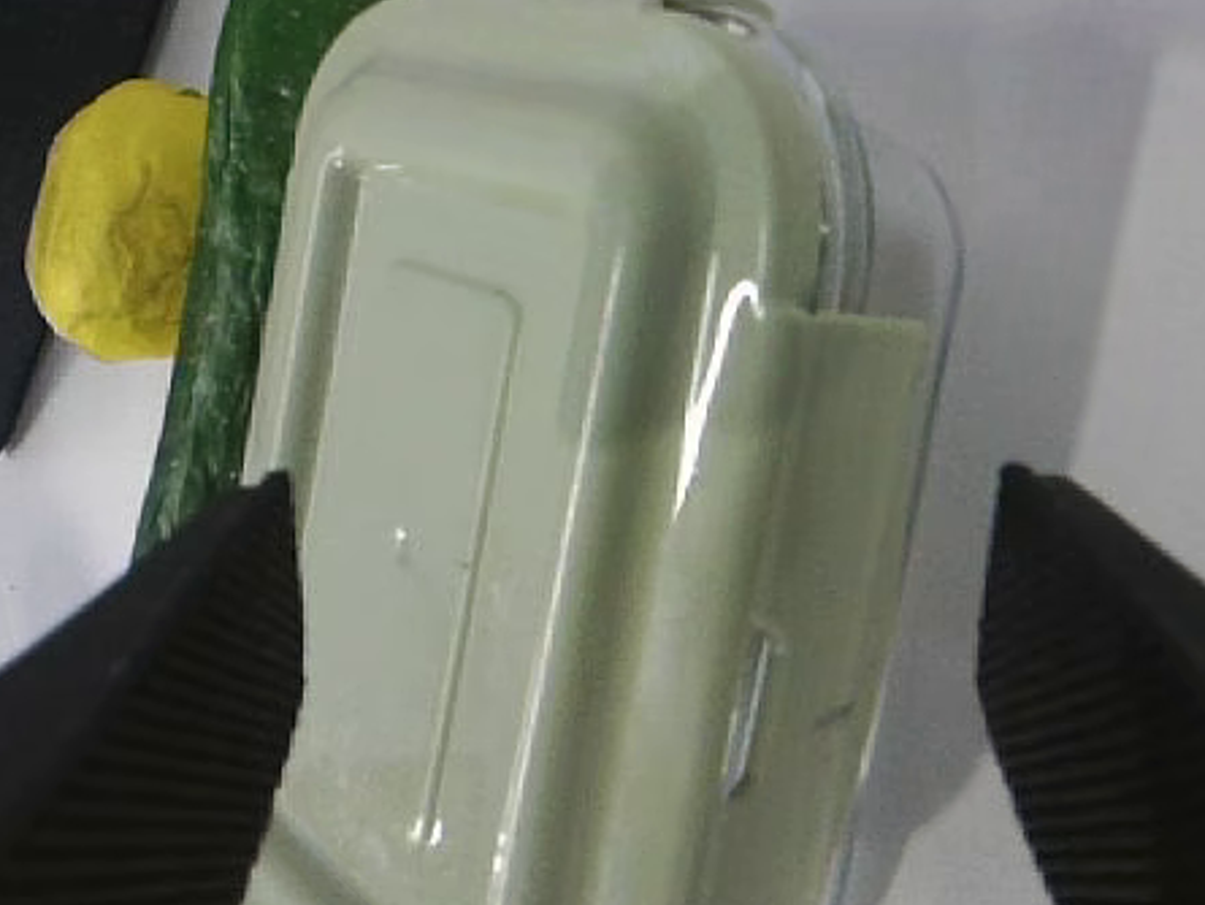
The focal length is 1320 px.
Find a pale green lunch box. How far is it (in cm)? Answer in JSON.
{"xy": [602, 345], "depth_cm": 14.3}
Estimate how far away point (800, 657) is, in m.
0.145
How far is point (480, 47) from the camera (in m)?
0.168
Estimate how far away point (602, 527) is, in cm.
14.3
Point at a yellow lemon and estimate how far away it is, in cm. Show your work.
Pixel: (120, 191)
Opposite edges: (92, 354), (139, 81)
Apparent span = √((139 - 92)² + (354 - 81)²) = 277 px
Actual span ≈ 6.6 cm
Depth = focal length · actual span / apparent span = 1320 · 6.6 / 277 = 31.5 cm
